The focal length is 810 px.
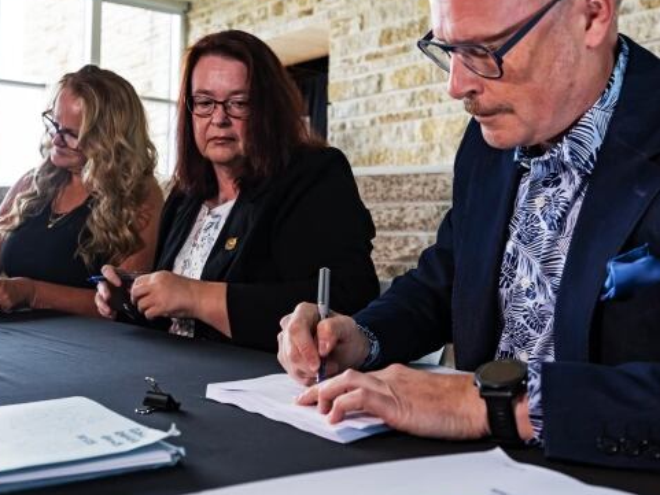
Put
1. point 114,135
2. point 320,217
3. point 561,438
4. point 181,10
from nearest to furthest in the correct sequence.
1. point 561,438
2. point 320,217
3. point 114,135
4. point 181,10

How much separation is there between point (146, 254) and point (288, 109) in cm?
68

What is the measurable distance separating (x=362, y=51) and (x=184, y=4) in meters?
3.63

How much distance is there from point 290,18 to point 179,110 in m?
5.93

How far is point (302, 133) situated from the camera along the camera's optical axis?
2.07 metres

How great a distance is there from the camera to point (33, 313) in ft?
6.90

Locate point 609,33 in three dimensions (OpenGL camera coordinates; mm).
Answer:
(406, 310, -1151)

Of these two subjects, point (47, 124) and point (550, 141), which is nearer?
point (550, 141)

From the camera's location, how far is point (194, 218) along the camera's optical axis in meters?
2.19

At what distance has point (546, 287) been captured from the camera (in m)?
1.23

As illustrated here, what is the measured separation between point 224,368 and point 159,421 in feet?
1.19

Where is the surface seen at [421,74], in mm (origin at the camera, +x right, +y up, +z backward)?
(701, 1318, -6119)

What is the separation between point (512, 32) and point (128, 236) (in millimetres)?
1576

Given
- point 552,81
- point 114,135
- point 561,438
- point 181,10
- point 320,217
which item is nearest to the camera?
point 561,438

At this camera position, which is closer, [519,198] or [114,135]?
[519,198]

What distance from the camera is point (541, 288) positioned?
1236 millimetres

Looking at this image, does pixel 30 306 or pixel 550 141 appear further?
pixel 30 306

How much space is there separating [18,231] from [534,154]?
1843 mm

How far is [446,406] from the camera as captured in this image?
88 centimetres

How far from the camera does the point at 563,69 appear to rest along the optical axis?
1.13 meters

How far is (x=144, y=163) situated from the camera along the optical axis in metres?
2.59

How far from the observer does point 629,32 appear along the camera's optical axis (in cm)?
477

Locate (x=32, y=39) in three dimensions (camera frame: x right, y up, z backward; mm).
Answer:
(-3137, 2202, -8599)
